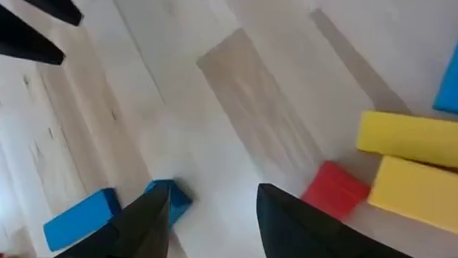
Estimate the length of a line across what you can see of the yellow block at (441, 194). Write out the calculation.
Physical span ~ 2.8 cm
Opposite edges: (432, 223), (450, 171)
Span in the image = sqrt((450 - 432)**2 + (223 - 171)**2) = 55 px
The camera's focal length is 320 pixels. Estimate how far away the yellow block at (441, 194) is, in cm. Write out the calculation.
Distance from the camera = focal length * physical span / span in the image = 320 * 2.8 / 55 = 16.3 cm
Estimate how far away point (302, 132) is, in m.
0.225
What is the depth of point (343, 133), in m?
0.212
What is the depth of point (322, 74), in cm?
22.1
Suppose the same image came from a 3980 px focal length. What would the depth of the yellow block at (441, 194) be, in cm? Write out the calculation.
Distance from the camera = focal length * physical span / span in the image = 3980 * 2.8 / 55 = 202.6 cm
